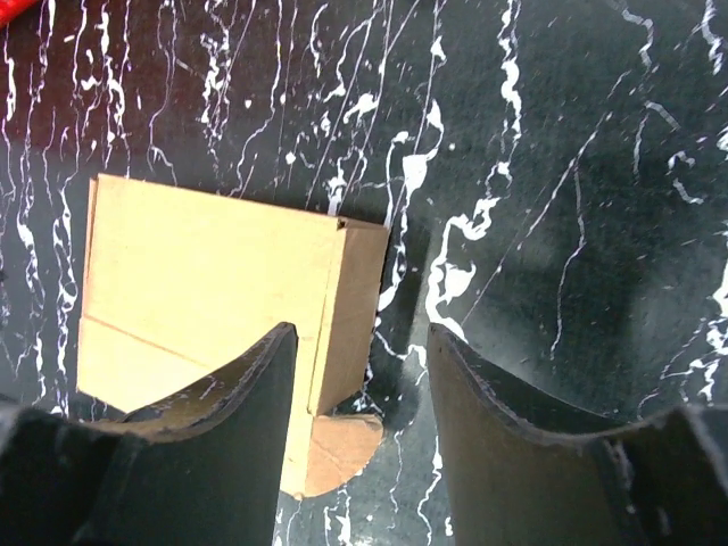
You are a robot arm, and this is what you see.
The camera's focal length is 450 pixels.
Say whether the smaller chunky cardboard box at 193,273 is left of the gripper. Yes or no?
Yes
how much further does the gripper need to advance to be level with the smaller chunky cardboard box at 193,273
7.4 centimetres.
